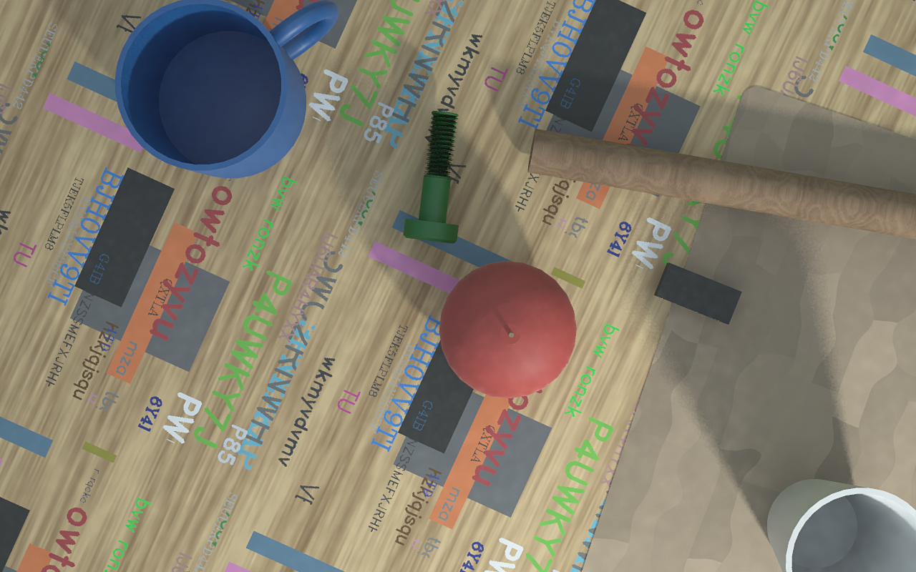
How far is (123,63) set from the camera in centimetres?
70.8

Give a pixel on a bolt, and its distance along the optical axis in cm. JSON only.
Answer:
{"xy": [436, 185], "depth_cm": 78.5}

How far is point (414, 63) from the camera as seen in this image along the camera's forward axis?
0.805 meters

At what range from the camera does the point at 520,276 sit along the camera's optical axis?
0.753 meters

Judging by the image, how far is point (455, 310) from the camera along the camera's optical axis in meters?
0.755

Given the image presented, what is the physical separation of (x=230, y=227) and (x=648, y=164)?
0.787ft

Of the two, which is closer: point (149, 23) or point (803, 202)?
point (149, 23)

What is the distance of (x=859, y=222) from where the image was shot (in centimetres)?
78.9

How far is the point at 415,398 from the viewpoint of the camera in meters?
0.812

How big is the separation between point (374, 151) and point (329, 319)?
100 millimetres

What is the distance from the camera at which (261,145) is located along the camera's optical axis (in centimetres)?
70.9

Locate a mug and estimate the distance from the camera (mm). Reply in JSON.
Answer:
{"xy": [217, 84], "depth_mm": 801}

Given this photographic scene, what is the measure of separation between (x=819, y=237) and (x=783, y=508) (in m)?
0.156

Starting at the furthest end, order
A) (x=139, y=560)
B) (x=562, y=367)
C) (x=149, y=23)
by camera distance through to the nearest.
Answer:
(x=139, y=560) → (x=562, y=367) → (x=149, y=23)

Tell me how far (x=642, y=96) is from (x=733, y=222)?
89 mm

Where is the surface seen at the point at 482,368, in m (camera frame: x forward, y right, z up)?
(0.749, 0.013, -0.044)

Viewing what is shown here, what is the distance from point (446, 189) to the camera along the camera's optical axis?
78.8 centimetres

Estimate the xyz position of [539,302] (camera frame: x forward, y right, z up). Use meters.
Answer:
(0.747, 0.043, -0.009)
